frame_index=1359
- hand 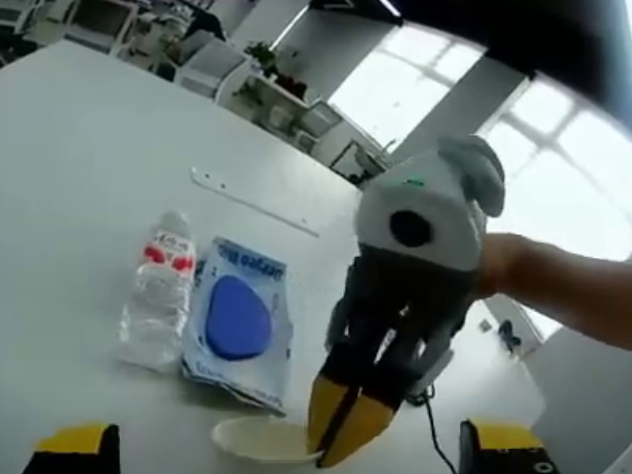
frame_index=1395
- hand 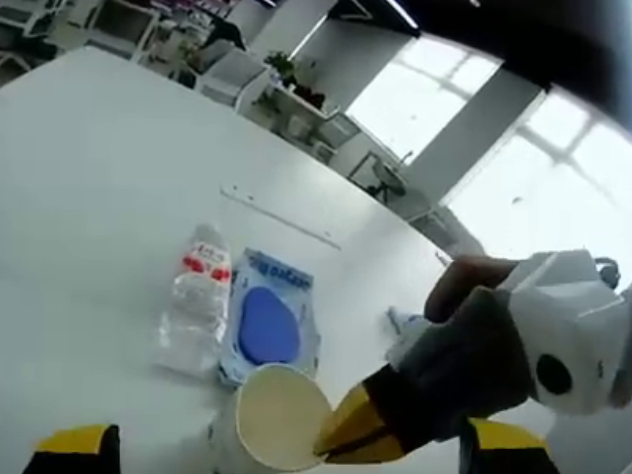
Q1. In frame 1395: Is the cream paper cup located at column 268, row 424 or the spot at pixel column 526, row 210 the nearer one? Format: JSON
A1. {"estimate": "cream paper cup located at column 268, row 424"}

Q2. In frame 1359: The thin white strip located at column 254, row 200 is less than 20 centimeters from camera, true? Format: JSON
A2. {"estimate": false}

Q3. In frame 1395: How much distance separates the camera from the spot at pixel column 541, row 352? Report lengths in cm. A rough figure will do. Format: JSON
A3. {"estimate_cm": 12}

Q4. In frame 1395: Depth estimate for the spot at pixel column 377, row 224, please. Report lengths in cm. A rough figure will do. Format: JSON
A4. {"estimate_cm": 112}

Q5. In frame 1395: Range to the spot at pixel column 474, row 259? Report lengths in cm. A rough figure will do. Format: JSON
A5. {"estimate_cm": 19}

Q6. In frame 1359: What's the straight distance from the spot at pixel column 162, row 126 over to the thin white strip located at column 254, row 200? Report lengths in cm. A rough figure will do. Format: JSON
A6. {"estimate_cm": 25}

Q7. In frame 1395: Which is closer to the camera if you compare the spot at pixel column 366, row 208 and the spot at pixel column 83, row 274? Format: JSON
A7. {"estimate": "spot at pixel column 83, row 274"}

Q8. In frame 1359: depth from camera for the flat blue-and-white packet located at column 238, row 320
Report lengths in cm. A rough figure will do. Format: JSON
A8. {"estimate_cm": 33}

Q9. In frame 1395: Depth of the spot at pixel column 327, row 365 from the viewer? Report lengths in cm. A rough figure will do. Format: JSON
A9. {"estimate_cm": 37}

